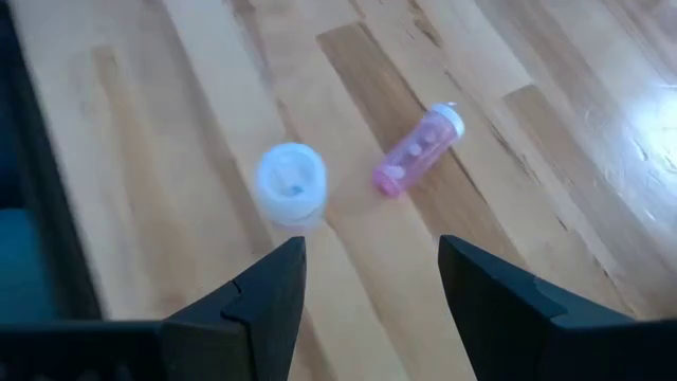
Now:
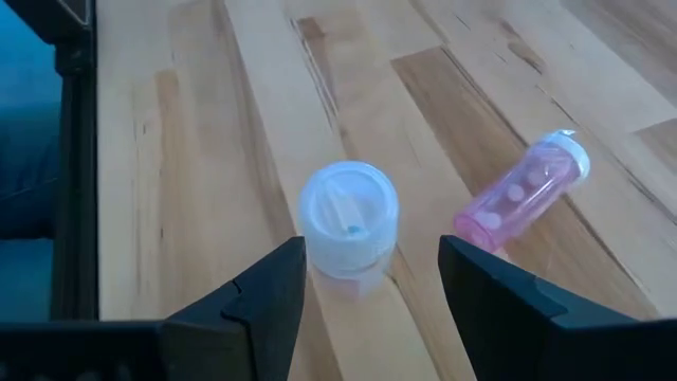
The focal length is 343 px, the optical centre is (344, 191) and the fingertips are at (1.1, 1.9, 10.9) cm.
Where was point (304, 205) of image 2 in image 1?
[258, 178]
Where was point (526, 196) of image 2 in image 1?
[422, 152]
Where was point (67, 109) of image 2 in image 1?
[4, 93]
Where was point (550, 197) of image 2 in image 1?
[439, 151]
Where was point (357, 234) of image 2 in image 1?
[299, 194]
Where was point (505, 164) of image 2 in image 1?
[407, 126]
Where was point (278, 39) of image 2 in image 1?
[212, 13]
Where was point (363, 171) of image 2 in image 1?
[301, 151]
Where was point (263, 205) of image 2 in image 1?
[217, 170]
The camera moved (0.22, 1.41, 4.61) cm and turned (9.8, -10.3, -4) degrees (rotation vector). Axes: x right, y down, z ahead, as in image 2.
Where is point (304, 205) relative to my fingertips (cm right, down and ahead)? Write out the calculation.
Same point in image 1: (258, 178)
Lens distortion: small
Without the rotation = (258, 178) rotated by (-9.8, 10.3, 4) degrees = (320, 233)
Shift in y = 233 − 205 = 28 px
Pixels from centre = 233 − 191 = 42 px
Depth = (focal length × move down − pixels from centre × move ahead) ÷ shift = (343 × 1.41 − 42 × 4.61) ÷ 28 = (483.63 − 193.62) ÷ 28 = 290.01 ÷ 28 = 10.4 cm
Right of the camera = (x − centre x) × depth ÷ focal length = (304 − 344) × 10.4 ÷ 343 = -1.2 cm
Down from the camera = (y − centre y) × depth ÷ focal length = (205 − 191) × 10.4 ÷ 343 = 0.4 cm
Offset = (right, down, depth) − fingertips = (-1.2, 0.4, 10.4) − (1.1, 1.9, 10.9) = (-2.3, -1.5, -0.5) cm
Would closing now pinch that exact spot? maybe
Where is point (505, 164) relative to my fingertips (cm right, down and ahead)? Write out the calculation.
Same point in image 1: (407, 126)
Lens distortion: small
Without the rotation = (407, 126) rotated by (-9.8, 10.3, 4) degrees = (475, 191)
Shift in x = 475 − 505 = -30 px
Pixels from centre = 475 − 344 = 131 px
Depth = (focal length × move right − pixels from centre × move ahead) ÷ shift = (343 × 0.22 − 131 × 4.61) ÷ (-30) = (75.46 − 603.91) ÷ (-30) = -528.45 ÷ (-30) = 17.6 cm
Right of the camera = (x − centre x) × depth ÷ focal length = (505 − 344) × 17.6 ÷ 343 = 8.3 cm
Down from the camera = (y − centre y) × depth ÷ focal length = (164 − 191) × 17.6 ÷ 343 = -1.4 cm
Offset = (right, down, depth) − fingertips = (8.3, -1.4, 17.6) − (1.1, 1.9, 10.9) = (7.2, -3.3, 6.7) cm
Would closing now pinch that exact spot? no
